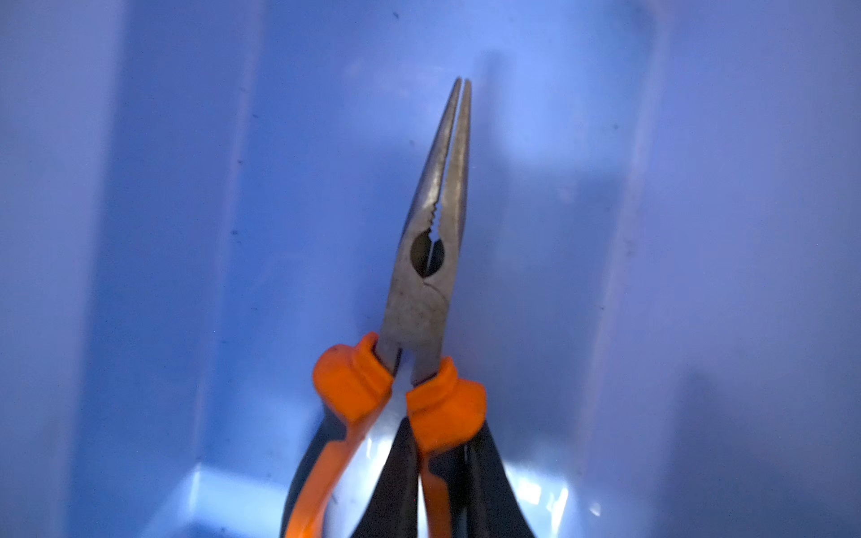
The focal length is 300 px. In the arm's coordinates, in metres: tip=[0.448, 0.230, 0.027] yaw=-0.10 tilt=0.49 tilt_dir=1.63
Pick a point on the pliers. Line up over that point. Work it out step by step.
Pliers: at (431, 233)
Going straight down, the gripper lands at: (437, 434)
Error right in the image ≈ -0.001 m
Error up in the image ≈ 0.057 m
Image right, in the arm's axes = (cos(yaw), sin(yaw)) = (cos(-0.10), sin(-0.10)) = (0.995, -0.100)
Image up, in the arm's axes = (-sin(yaw), cos(yaw)) = (0.100, 0.995)
Move = error right * image right + error up * image up = -0.001 * (0.995, -0.100) + 0.057 * (0.100, 0.995) = (0.005, 0.057) m
New position = tip + move = (0.448, 0.230) + (0.005, 0.057) = (0.453, 0.287) m
Distance to move = sqrt(0.005^2 + 0.057^2) = 0.057 m
Lined up before the move (within 0.02 m)? 0.057 >= 0.02, so no
